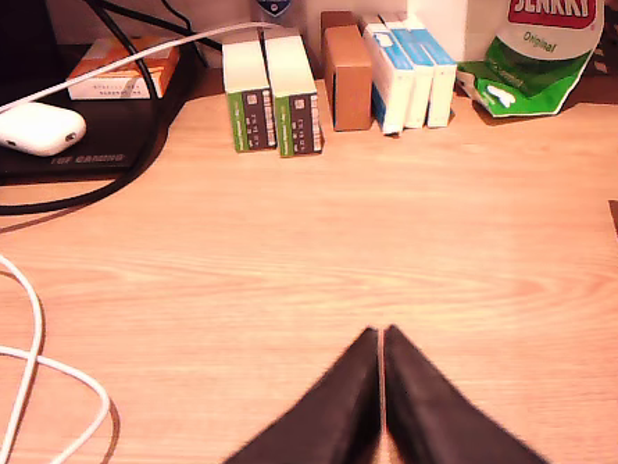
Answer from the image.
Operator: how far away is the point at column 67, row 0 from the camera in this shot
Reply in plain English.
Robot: From the viewpoint of this photo, the point at column 67, row 0 is 577 mm away.
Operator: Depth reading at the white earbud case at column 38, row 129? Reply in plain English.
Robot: The camera is separated from the white earbud case at column 38, row 129 by 453 mm.
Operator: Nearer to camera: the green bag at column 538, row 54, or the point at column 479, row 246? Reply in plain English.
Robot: Between the point at column 479, row 246 and the green bag at column 538, row 54, the nearer to the camera turns out to be the point at column 479, row 246.
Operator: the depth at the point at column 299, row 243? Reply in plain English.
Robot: The picture puts the point at column 299, row 243 at a depth of 377 mm.
